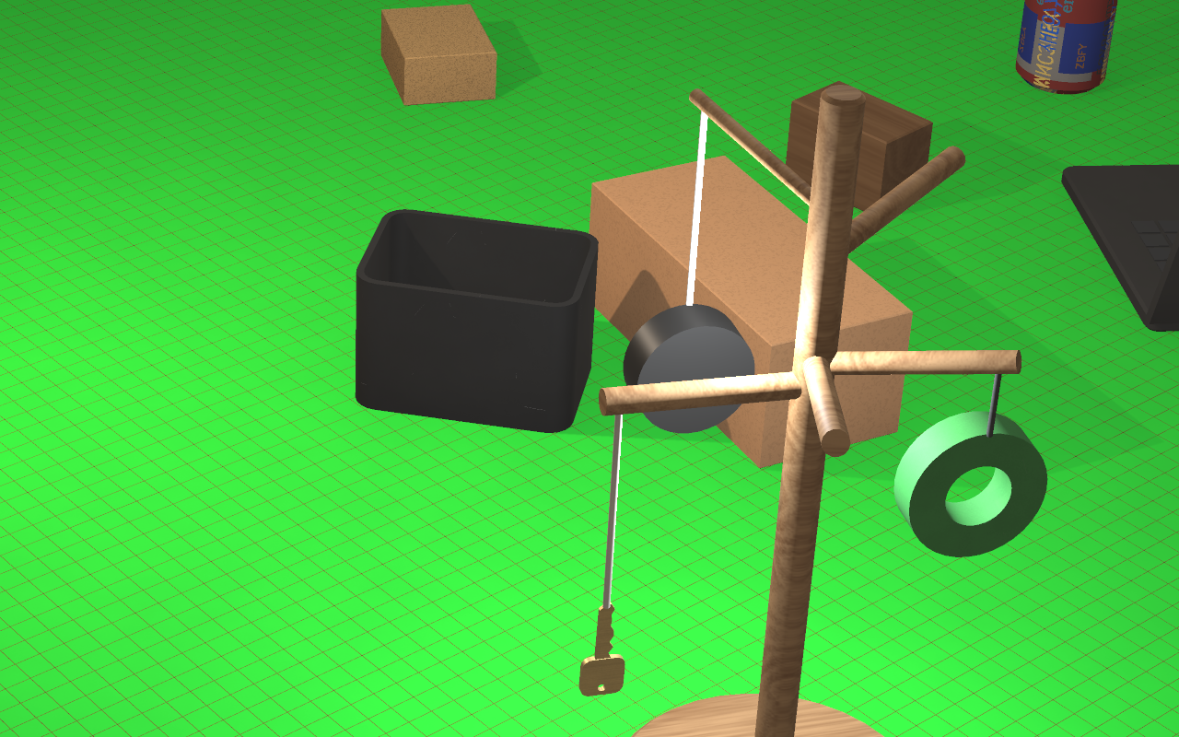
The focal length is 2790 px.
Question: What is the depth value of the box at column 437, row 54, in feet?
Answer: 6.7 feet.

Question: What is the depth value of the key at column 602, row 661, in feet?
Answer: 4.3 feet.

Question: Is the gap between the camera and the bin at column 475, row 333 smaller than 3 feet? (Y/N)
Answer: N.

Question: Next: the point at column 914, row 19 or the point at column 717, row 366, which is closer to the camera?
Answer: The point at column 717, row 366.

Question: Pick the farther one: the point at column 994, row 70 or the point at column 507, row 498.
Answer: The point at column 994, row 70.

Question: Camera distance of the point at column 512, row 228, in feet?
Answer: 5.6 feet.

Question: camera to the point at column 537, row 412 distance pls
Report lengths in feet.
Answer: 5.5 feet.

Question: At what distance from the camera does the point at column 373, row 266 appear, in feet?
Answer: 5.5 feet.

